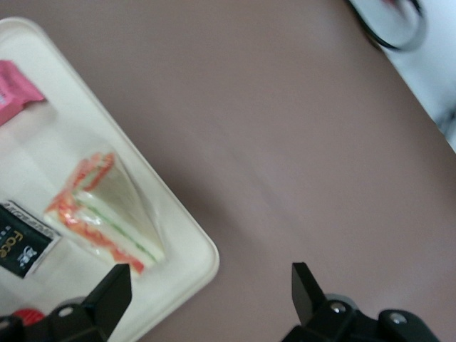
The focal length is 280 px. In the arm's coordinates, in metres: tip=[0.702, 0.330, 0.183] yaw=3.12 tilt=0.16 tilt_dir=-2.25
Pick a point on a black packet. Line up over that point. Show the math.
Black packet: pixel (27, 239)
Where the gripper would land: (209, 213)
Offset right in the picture ≈ -0.197 m
Offset up in the picture ≈ -0.017 m
Picture right, in the arm's axes = (cos(yaw), sin(yaw)) = (cos(3.12), sin(3.12)) = (-1.000, 0.022)
Picture up, in the arm's axes = (-sin(yaw), cos(yaw)) = (-0.022, -1.000)
Move = offset right × picture right + offset up × picture up = -0.197 × (-1.000, 0.022) + (-0.017) × (-0.022, -1.000) = (0.197, 0.013) m
New position = tip + move = (0.702, 0.330) + (0.197, 0.013) = (0.899, 0.343) m
Length of the move = √(0.197² + 0.013²) = 0.197 m
Lined up to begin with (within 0.02 m)? 0.197 ≥ 0.02, so no
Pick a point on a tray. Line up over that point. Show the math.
Tray: pixel (45, 140)
Where the gripper would land: (209, 213)
Offset right in the picture ≈ -0.192 m
Offset up in the picture ≈ 0.092 m
Picture right, in the arm's axes = (cos(yaw), sin(yaw)) = (cos(3.12), sin(3.12)) = (-1.000, 0.022)
Picture up, in the arm's axes = (-sin(yaw), cos(yaw)) = (-0.022, -1.000)
Move = offset right × picture right + offset up × picture up = -0.192 × (-1.000, 0.022) + 0.092 × (-0.022, -1.000) = (0.190, -0.096) m
New position = tip + move = (0.702, 0.330) + (0.190, -0.096) = (0.892, 0.234) m
Length of the move = √(0.190² + (-0.096)²) = 0.213 m
Lined up to begin with (within 0.02 m)? 0.213 ≥ 0.02, so no
